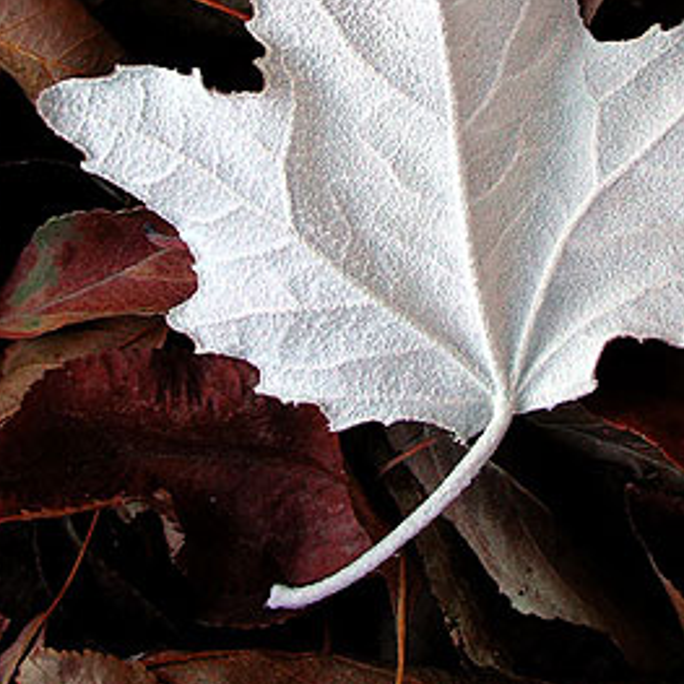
- the fallen leaf seen at (x=446, y=118) depth value: 17.9 centimetres
- measured depth of the red-brown leaf seen at (x=89, y=274): 19.6 centimetres
- viewer distance to the leaf stem seen at (x=407, y=524): 18.4 centimetres
- distance camera to the spot at pixel (x=128, y=237): 19.6 centimetres
- Euclidean distance the fallen leaf seen at (x=446, y=118) to the red-brown leaf seen at (x=89, y=274): 3.9 centimetres
- the spot at pixel (x=250, y=560) observed depth: 19.5 centimetres
- the spot at pixel (x=222, y=139) observed depth: 18.0 centimetres
- camera depth of the spot at pixel (x=300, y=297): 18.2 centimetres
